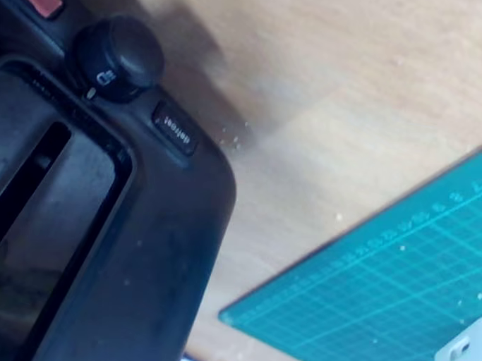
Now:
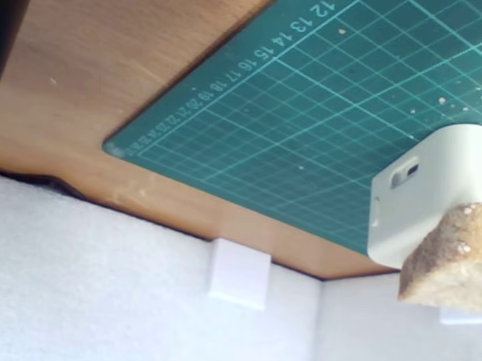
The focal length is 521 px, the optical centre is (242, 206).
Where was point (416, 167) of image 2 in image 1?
[467, 345]
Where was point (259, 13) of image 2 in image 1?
[347, 234]
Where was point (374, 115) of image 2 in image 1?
[430, 303]
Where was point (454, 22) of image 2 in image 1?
[478, 247]
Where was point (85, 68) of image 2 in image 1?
[221, 261]
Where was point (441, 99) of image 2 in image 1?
[479, 295]
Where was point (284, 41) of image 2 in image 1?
[363, 251]
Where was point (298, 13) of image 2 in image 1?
[372, 236]
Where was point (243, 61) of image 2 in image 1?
[334, 262]
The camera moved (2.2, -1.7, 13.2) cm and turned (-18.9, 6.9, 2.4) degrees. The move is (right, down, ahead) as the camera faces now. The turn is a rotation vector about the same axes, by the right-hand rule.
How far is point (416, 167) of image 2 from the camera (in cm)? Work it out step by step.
In image 1: (467, 345)
Lens distortion: small
Without the rotation = (467, 345) rotated by (18.9, -6.9, -2.4) degrees = (392, 160)
Parallax in x = 392 - 416 = -24 px
Pixels from centre = 392 - 242 = 150 px
Depth = (focal length * move right - pixels from centre * move ahead) / parallax = (521 * 2.2 - 150 * 13.2) / (-24) = (1146.2 - 1980) / (-24) = -833.8 / (-24) = 34.7 cm
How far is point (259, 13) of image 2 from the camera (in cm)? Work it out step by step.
In image 1: (347, 234)
Lens distortion: small
Without the rotation = (347, 234) rotated by (18.9, -6.9, -2.4) degrees = (283, 56)
Parallax in y = 56 - 13 = 43 px
Pixels from centre = 56 - 206 = -150 px
Depth = (focal length * move down - pixels from centre * move ahead) / parallax = (521 * (-1.7) - (-150) * 13.2) / 43 = (-885.7 - (-1980)) / 43 = 1094.3 / 43 = 25.4 cm
